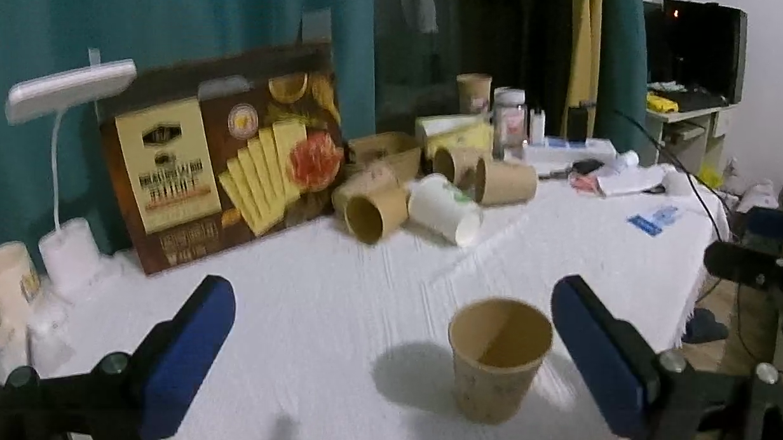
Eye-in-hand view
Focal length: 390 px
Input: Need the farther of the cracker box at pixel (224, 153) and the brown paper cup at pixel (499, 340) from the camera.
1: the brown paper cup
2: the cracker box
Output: 2
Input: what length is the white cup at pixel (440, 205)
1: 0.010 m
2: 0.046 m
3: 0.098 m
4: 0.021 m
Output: 3
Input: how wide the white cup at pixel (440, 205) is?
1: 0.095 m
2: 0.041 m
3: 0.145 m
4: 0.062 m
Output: 4
